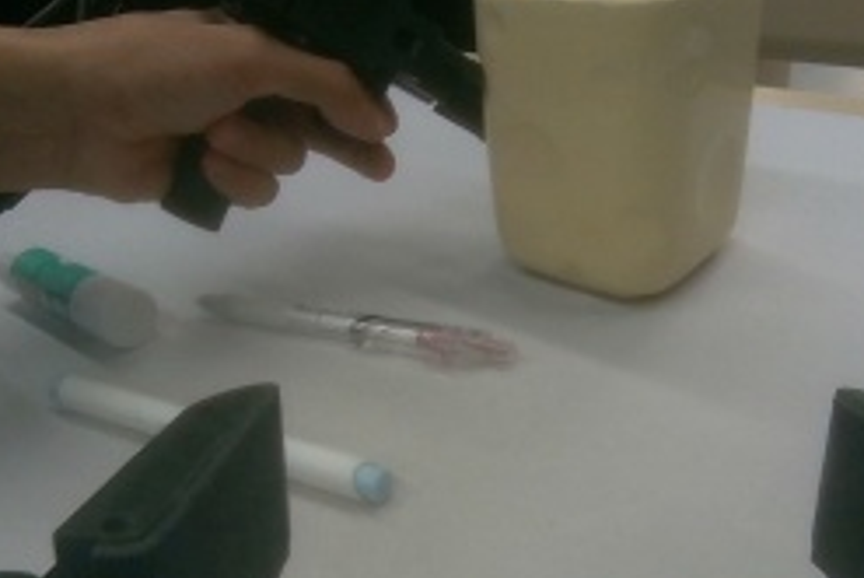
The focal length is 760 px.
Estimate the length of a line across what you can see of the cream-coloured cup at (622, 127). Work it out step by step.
Physical size ≈ 9.8 cm
Endpoints: (487, 127), (746, 127)
Apparent size = 746 - 487 = 259 px
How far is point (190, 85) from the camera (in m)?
0.268
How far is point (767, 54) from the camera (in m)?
1.639
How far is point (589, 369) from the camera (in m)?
0.270
